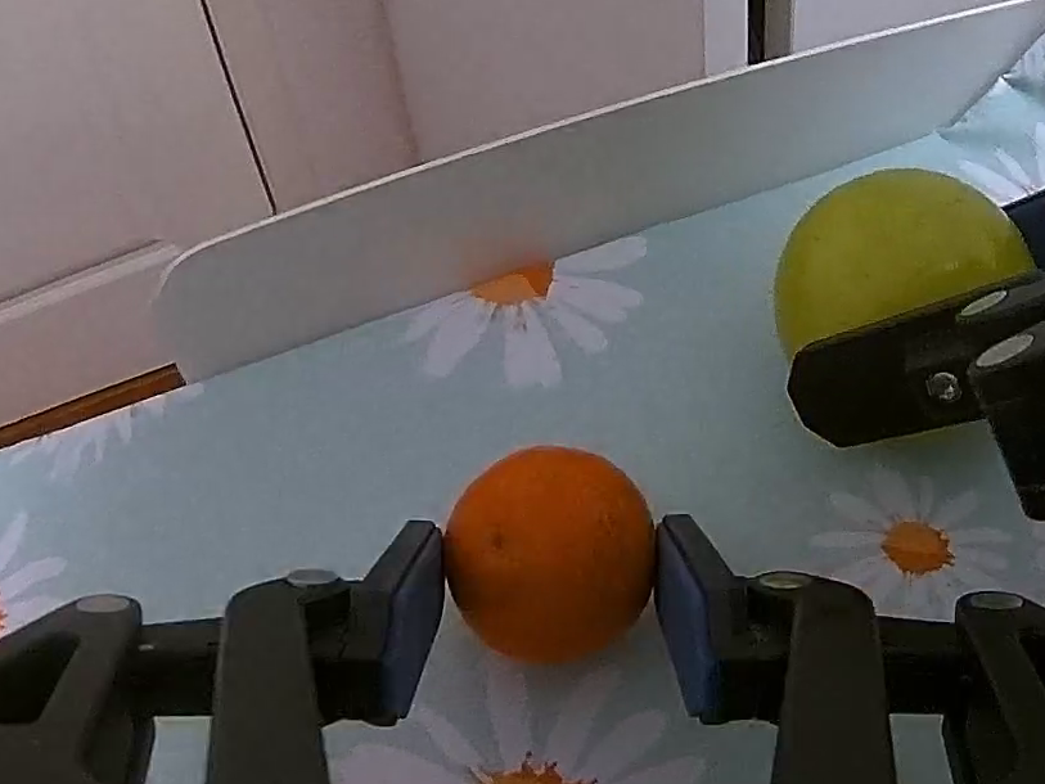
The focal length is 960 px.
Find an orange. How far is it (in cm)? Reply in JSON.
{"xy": [553, 550], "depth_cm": 13.8}
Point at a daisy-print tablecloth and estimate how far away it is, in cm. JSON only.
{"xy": [257, 438], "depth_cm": 20.9}
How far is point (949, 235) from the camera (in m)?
0.165
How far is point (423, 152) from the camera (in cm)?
120.5
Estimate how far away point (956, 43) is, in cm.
24.4
